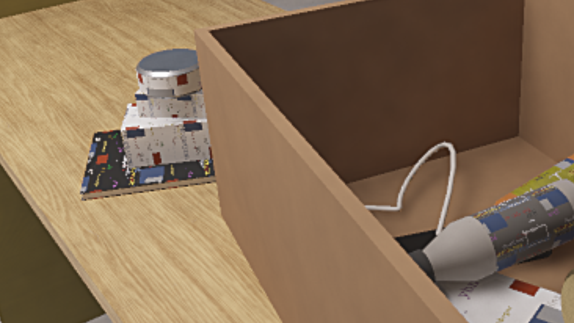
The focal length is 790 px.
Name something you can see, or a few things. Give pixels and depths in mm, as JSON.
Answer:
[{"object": "bottle", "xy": [507, 234], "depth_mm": 627}, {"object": "can", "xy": [170, 74], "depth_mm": 942}]

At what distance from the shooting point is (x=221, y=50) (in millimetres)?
736

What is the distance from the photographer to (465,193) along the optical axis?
88.6 centimetres

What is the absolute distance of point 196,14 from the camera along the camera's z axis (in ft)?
5.076

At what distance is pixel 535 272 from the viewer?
75.3 centimetres

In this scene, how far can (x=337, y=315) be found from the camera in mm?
553

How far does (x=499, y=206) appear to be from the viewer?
648 millimetres
